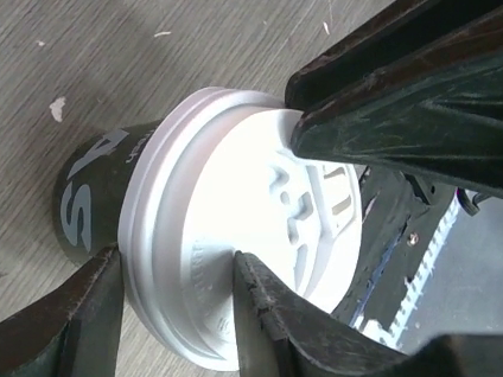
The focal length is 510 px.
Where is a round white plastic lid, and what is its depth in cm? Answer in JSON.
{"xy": [227, 195], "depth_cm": 13.9}
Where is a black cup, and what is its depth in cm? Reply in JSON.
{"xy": [94, 176], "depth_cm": 18.6}
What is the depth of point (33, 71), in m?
0.209
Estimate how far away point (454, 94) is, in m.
0.129
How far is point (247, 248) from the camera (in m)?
0.148
